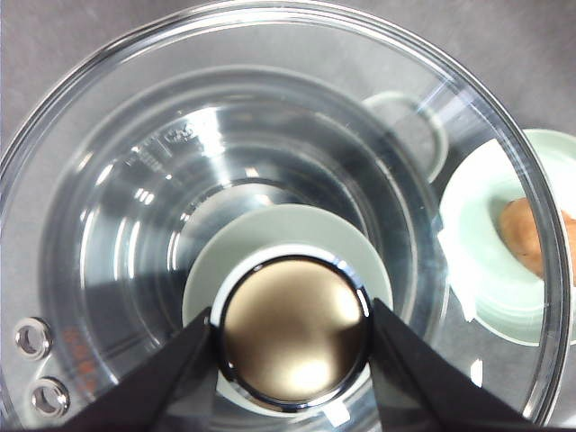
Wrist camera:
Q: Given 60 cm, is the point at (x=490, y=188) nearer the camera than that?
(A) No
(B) Yes
A: B
Q: What's the camera depth reading for the green plate at (x=477, y=270)?
(A) 19.8 cm
(B) 39.9 cm
(C) 9.8 cm
A: B
Q: The point at (x=424, y=274) vs the point at (x=26, y=65): is the first one farther from the camera?
(A) Yes
(B) No
A: B
Q: Find the depth of the point at (x=114, y=394).
(A) 15.6 cm
(B) 7.8 cm
(C) 31.5 cm
(D) 3.8 cm
A: B
Q: The point at (x=552, y=191) is how far from the camera?
(A) 17.3 cm
(B) 9.0 cm
(C) 4.7 cm
(D) 33.2 cm
A: A
Q: How far does the camera sit from the point at (x=187, y=403)?
(A) 8.5 cm
(B) 12.0 cm
A: A
